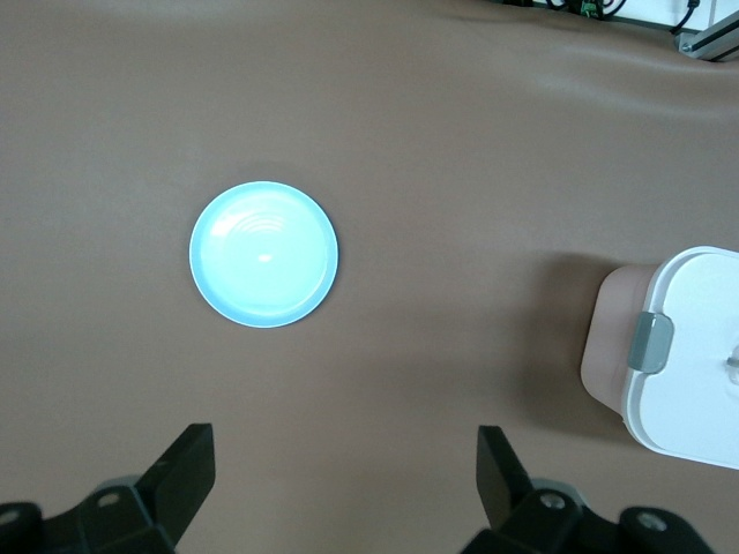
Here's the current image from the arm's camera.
**Locate a blue plate with one point. Answer in JSON.**
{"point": [265, 255]}

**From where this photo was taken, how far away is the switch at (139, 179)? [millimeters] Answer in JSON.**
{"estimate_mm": null}

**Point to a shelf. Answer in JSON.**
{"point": null}

